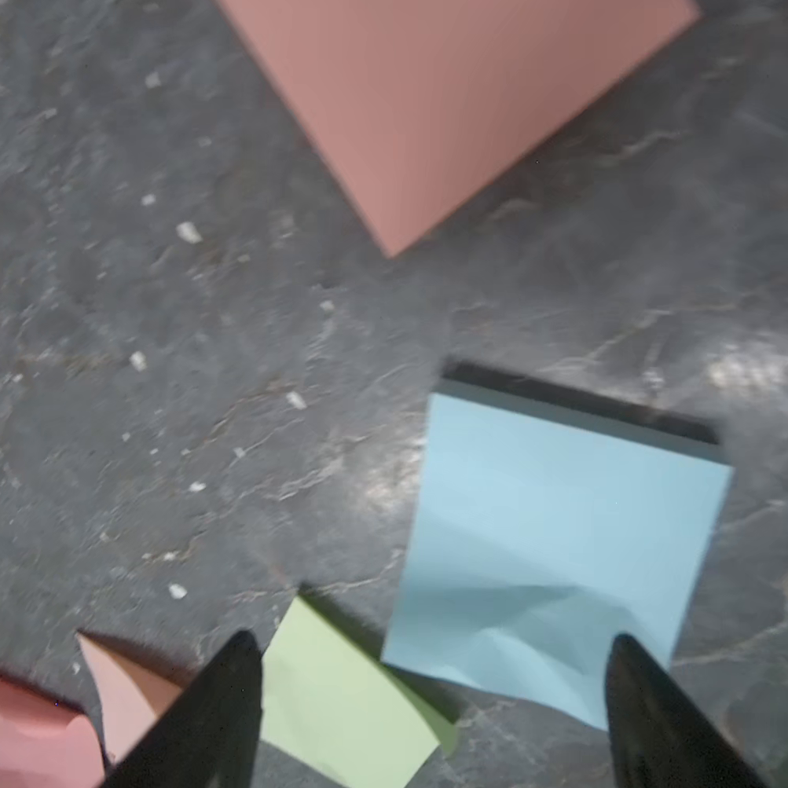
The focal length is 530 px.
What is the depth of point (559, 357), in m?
0.143
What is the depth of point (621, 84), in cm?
11.7
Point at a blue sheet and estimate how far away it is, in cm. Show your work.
Location: (570, 506)
Edges: (516, 697), (586, 415)
Apparent size = sqrt((586 - 516)^2 + (697 - 415)^2) = 291 px
Real size: about 8.4 cm
Distance = focal length * real size / apparent size = 530 * 8.4 / 291 = 15.3 cm
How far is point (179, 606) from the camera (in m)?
0.225
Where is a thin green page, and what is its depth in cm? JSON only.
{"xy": [345, 716], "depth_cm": 21.7}
